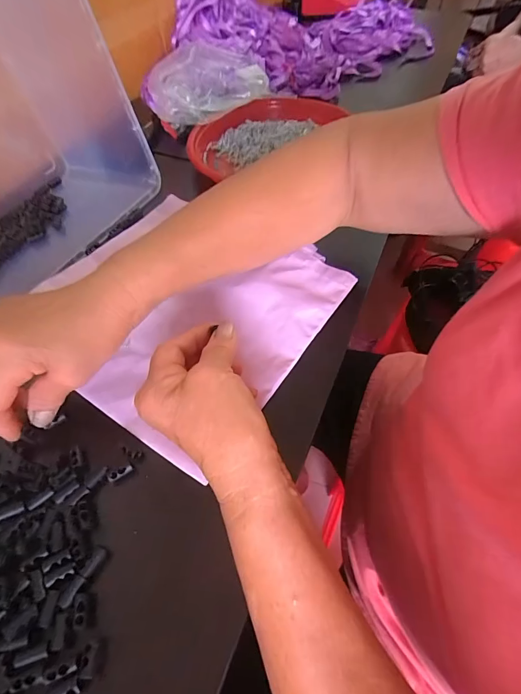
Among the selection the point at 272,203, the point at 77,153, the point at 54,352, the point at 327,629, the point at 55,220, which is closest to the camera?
the point at 327,629

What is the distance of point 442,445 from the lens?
0.24m

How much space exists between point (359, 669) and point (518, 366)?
0.612ft

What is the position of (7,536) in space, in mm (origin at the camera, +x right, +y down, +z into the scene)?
(-167, 126, 232)

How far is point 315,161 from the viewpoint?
29.1 cm

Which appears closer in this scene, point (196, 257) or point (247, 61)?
point (196, 257)

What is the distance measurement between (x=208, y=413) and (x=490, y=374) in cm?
17.8

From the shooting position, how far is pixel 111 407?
0.29 metres

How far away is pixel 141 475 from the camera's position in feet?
0.86

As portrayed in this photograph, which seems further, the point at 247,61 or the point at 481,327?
the point at 247,61

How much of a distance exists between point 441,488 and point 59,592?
253 mm

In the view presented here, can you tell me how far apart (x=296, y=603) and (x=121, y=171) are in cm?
50.0

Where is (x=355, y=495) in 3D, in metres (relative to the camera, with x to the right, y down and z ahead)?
(0.104, 0.164, 0.381)

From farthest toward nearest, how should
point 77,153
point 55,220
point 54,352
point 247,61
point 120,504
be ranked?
point 247,61 > point 77,153 > point 55,220 > point 120,504 > point 54,352

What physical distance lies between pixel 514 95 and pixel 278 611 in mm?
310

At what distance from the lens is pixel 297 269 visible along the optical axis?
36.1cm

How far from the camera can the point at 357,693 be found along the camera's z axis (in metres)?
0.17

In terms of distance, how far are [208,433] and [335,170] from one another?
22.9cm

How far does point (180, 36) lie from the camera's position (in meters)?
0.69

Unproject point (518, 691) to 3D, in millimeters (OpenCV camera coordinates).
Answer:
(125, 167, 163)

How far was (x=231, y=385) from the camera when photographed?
0.21 metres

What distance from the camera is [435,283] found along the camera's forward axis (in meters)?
0.67

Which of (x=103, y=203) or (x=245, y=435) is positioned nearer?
(x=245, y=435)
